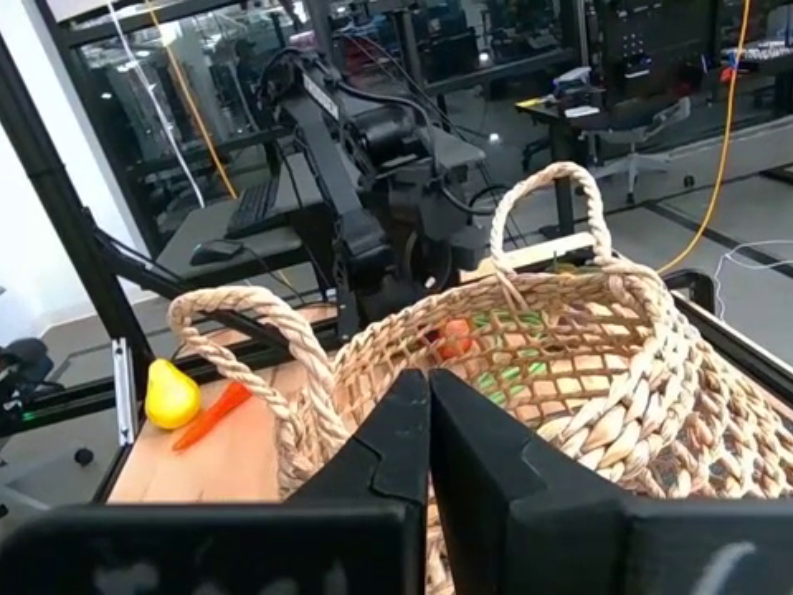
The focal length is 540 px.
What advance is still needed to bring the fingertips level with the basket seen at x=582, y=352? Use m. I'd say 0.316 m.
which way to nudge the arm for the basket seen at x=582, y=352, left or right Right, no doubt.
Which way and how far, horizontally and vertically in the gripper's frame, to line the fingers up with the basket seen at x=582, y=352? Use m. Move the gripper 0.159 m to the right and 0.149 m down.
